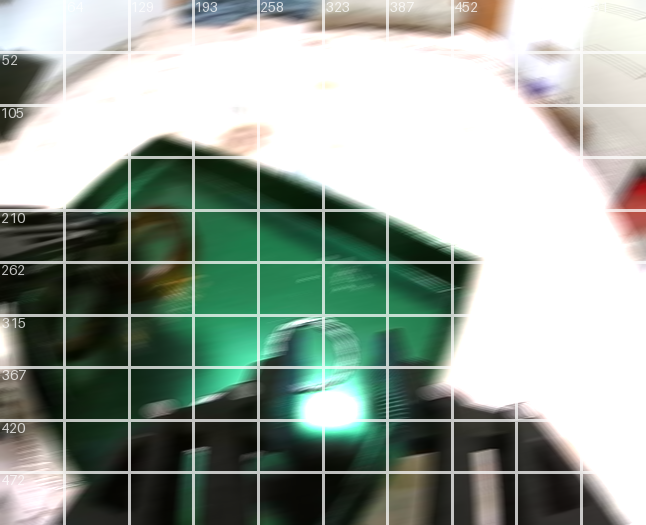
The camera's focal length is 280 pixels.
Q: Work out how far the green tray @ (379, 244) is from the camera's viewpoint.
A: ~17.0 cm
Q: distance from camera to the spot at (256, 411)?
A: ~6.9 cm
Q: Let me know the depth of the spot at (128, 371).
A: ~13.0 cm
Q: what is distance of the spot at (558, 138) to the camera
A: ~35.4 cm
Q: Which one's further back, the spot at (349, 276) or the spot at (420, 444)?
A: the spot at (349, 276)
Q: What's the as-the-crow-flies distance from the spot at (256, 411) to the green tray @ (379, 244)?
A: ~12.6 cm
